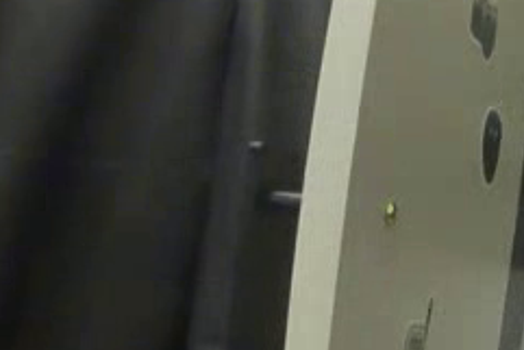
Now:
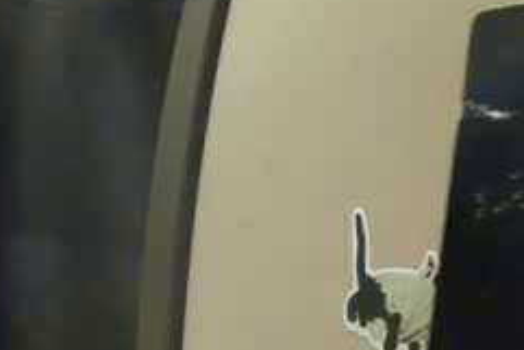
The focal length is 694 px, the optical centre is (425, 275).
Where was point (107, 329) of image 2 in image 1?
out of view
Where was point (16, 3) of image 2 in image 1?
[290, 85]
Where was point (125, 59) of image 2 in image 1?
hidden
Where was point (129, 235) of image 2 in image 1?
hidden
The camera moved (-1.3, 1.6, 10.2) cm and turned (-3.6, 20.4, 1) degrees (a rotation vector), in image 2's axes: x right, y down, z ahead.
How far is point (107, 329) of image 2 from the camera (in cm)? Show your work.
In image 1: out of view, so can't triangulate
Depth ~ 66.4 cm
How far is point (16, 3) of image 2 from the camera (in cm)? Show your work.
In image 1: (290, 85)
Lens distortion: too large to triangulate
Depth ~ 59.3 cm
